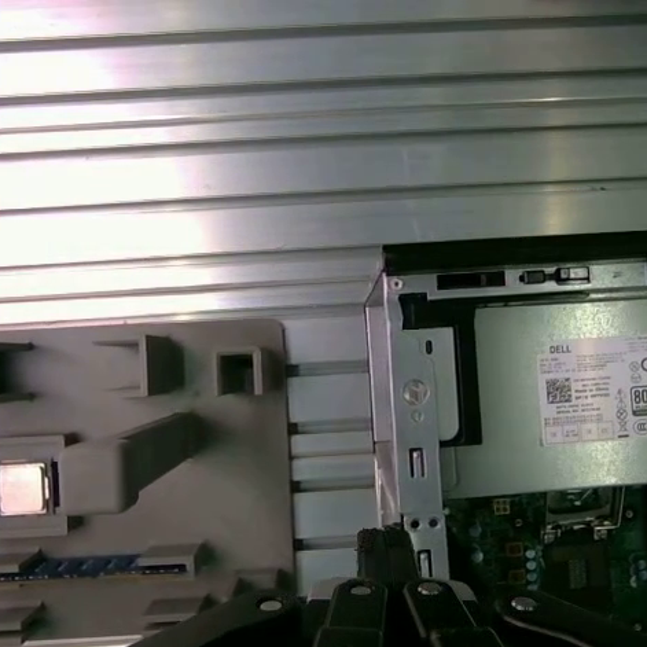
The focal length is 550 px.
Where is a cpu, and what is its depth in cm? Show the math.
Position in the image: (25, 486)
Opposite edges: (23, 463), (23, 514)
Size in the image = 514 - 463 = 51 px
True size ≈ 3.3 cm
Distance = focal length * true size / size in the image = 550 * 3.3 / 51 = 35.6 cm
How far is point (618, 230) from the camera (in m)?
0.385
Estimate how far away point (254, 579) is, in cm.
35.9
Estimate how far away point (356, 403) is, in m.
0.376
